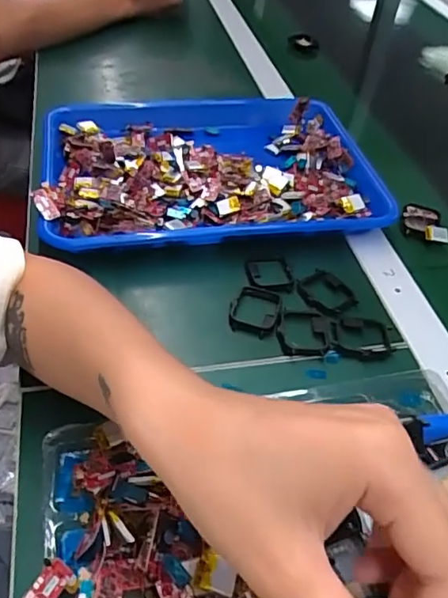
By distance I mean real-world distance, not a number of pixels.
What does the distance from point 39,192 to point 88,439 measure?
0.806 ft

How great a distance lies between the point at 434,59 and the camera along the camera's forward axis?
1.750m

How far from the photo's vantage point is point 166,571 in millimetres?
257

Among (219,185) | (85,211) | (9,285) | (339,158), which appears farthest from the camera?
(339,158)

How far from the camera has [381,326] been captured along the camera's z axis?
42.6 cm

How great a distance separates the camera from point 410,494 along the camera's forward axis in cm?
15.5

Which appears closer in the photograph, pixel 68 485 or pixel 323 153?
pixel 68 485

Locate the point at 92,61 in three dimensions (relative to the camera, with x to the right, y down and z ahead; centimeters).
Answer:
(-22.4, -40.3, 90.3)

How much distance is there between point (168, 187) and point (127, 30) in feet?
1.917

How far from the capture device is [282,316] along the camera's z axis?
1.407 feet

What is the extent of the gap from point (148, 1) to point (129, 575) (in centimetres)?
113.9

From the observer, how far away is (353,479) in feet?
0.523

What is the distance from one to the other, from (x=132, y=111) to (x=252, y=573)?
623 mm

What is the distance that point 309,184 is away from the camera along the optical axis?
52.6cm

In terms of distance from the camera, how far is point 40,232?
0.465m

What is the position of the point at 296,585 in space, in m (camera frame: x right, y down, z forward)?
(0.021, 0.084, 0.155)

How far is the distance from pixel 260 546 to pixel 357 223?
0.374m

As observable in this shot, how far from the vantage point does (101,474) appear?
0.991ft

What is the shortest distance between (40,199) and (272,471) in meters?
0.380

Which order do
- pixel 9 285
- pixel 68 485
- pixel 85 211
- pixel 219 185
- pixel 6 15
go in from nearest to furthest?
pixel 9 285
pixel 68 485
pixel 85 211
pixel 219 185
pixel 6 15

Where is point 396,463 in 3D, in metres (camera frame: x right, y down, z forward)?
(0.051, 0.048, 0.158)

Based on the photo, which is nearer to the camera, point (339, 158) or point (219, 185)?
point (219, 185)

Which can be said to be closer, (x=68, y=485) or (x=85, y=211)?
(x=68, y=485)
